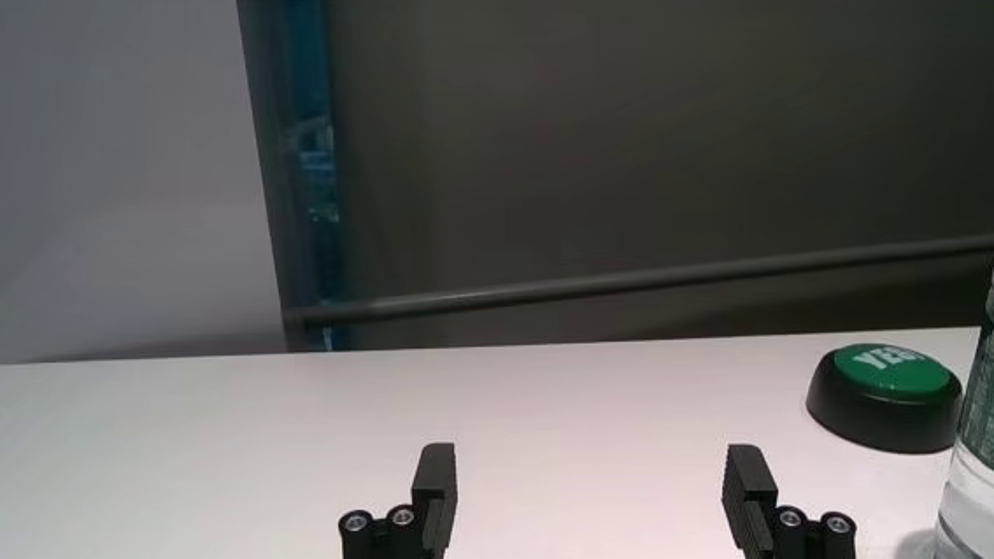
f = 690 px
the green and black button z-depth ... 15.2 inches.
